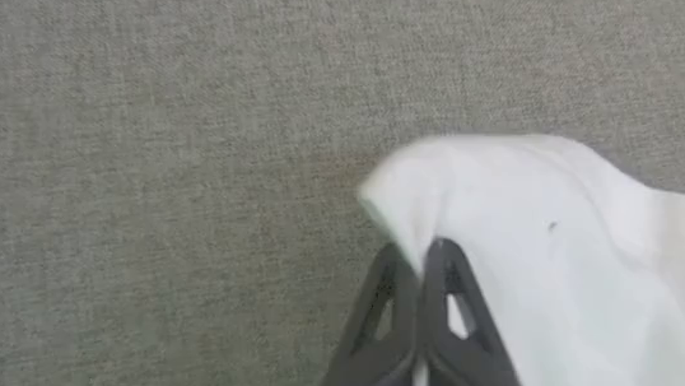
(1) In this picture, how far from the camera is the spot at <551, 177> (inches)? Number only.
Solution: 5.1
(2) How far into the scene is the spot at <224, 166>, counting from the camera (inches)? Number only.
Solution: 5.4
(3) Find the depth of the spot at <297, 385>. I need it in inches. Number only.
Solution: 5.1
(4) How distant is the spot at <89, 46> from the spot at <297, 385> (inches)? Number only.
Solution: 3.4
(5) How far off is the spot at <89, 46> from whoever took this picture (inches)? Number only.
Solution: 5.5
